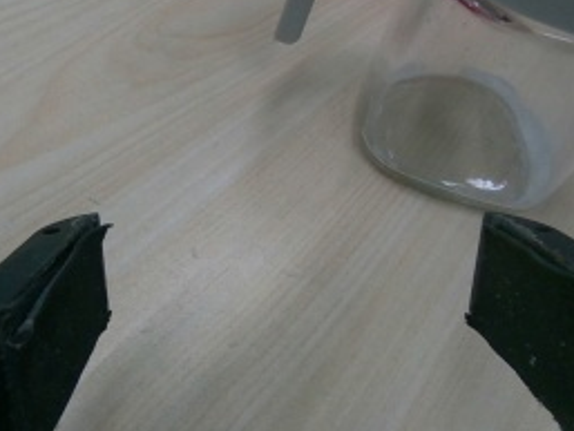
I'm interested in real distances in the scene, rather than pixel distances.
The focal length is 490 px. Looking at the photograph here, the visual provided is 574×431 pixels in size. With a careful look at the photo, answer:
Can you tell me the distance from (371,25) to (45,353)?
20.5 cm

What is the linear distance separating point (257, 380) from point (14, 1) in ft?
0.559

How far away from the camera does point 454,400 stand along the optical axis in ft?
0.418

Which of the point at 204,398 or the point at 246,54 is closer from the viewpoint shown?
the point at 204,398

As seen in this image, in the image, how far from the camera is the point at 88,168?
14.1cm

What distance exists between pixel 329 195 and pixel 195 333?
6.3cm

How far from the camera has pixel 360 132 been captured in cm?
17.8

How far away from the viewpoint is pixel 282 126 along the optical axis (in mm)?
171

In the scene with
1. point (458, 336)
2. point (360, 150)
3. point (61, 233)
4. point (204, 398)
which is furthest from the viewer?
point (360, 150)

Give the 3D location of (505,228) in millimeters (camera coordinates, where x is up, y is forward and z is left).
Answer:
(-2, 90, -39)

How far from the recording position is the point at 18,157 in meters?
0.139

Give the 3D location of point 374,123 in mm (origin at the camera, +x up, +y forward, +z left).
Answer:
(32, 173, -30)

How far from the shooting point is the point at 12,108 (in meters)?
0.150

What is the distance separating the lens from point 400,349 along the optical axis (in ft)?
0.433

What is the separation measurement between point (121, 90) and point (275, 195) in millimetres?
67

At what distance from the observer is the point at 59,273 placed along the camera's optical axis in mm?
71

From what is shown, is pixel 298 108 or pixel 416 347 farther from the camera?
pixel 298 108

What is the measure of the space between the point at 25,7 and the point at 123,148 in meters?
0.083

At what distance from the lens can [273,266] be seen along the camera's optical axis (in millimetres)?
136

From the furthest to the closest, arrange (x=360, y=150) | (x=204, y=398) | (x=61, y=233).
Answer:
(x=360, y=150)
(x=204, y=398)
(x=61, y=233)

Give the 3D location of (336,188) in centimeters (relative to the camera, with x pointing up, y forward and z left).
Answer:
(0.9, 16.0, -1.6)

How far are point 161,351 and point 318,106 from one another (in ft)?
0.355

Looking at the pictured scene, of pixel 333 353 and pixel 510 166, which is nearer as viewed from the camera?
pixel 333 353
